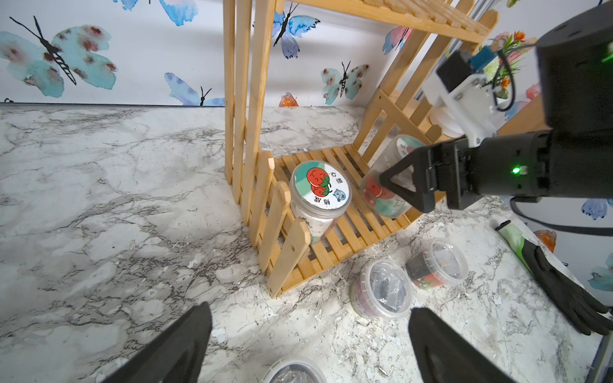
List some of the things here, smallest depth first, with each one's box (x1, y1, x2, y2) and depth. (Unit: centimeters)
wooden shelf rack: [223, 0, 498, 297]; 22.2 cm
clear plastic container: [289, 161, 352, 244]; 26.8 cm
clear plastic container: [350, 259, 413, 319]; 27.5 cm
clear plastic container: [360, 134, 424, 219]; 31.8 cm
clear plastic container: [406, 238, 468, 289]; 33.3 cm

